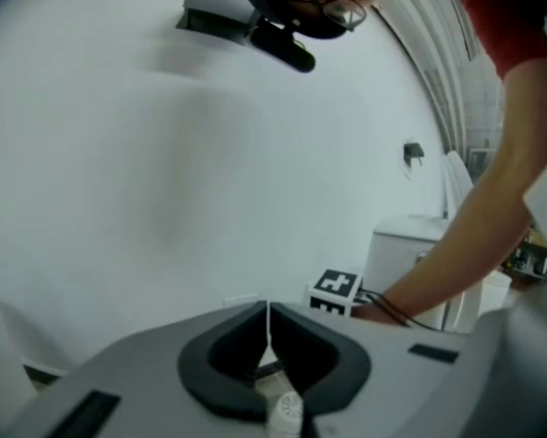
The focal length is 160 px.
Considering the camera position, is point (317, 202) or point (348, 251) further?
point (348, 251)

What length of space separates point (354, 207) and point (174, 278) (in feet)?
1.89

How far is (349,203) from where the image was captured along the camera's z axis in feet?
1.69

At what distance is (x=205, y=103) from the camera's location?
0.28 meters

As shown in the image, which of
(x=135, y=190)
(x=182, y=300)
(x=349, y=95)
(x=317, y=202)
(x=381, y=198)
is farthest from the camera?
(x=381, y=198)

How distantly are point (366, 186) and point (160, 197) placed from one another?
25.60 inches

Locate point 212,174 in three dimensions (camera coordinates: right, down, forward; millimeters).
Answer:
(-122, -92, 301)

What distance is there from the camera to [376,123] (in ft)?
1.93

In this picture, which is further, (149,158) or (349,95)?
(349,95)

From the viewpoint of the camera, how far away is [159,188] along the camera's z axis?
252 millimetres

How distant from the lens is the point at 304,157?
16.09 inches

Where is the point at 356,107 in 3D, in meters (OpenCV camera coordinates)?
(0.333, -0.448, 0.522)

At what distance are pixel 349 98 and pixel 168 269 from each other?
79.2 centimetres

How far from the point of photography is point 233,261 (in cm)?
33.0

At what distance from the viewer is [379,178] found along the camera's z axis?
2.001ft

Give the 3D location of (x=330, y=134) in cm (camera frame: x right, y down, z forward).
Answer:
(18.2, -26.9, 45.5)

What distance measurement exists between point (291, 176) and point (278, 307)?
34.3cm

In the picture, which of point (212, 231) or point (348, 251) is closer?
point (212, 231)

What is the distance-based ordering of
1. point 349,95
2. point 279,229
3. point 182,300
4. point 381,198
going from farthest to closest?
point 381,198
point 349,95
point 279,229
point 182,300

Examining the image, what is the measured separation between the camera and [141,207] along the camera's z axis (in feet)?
0.78

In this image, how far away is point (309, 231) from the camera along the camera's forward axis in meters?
0.43

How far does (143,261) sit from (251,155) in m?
0.31

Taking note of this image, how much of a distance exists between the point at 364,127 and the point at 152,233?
30.20 inches
